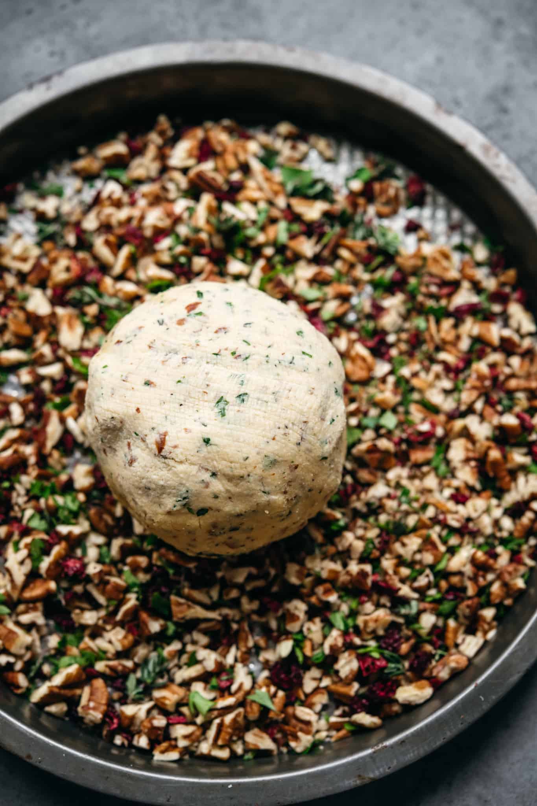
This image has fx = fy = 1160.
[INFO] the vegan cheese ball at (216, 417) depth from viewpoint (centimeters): 38.9
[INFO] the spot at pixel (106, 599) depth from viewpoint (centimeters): 44.6
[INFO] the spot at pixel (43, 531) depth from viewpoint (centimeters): 45.0
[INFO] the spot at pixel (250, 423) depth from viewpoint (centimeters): 39.0
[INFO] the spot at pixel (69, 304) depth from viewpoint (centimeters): 47.3
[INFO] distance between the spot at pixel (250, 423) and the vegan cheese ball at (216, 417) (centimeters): 1.2
